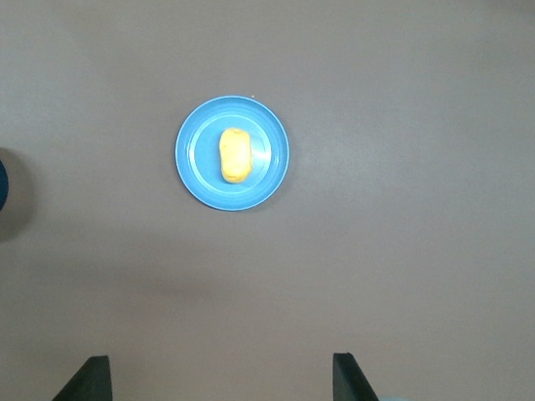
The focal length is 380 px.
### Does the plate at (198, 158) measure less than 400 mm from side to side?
Yes.

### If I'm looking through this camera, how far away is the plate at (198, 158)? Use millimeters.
Approximately 671 mm.

